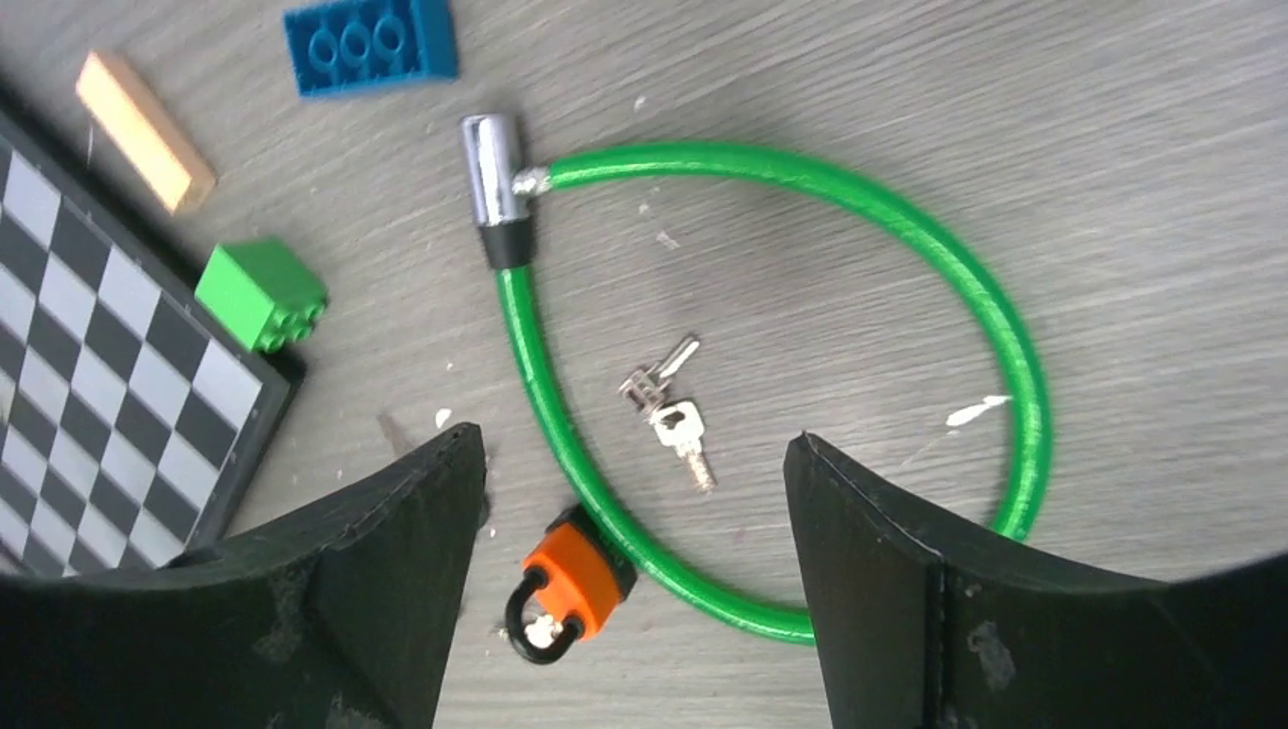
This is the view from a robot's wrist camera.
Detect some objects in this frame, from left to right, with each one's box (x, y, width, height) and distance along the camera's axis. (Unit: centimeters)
black and white checkerboard: [0, 114, 295, 463]; 36.4 cm
wooden block: [76, 52, 140, 162]; 30.5 cm
green toy block: [194, 237, 133, 115]; 28.7 cm
blue toy brick: [284, 0, 175, 97]; 24.8 cm
green cable lock: [462, 115, 592, 529]; 24.8 cm
orange padlock: [506, 506, 130, 159]; 26.8 cm
small silver key: [618, 334, 82, 85]; 26.9 cm
small silver key: [649, 401, 66, 93]; 26.9 cm

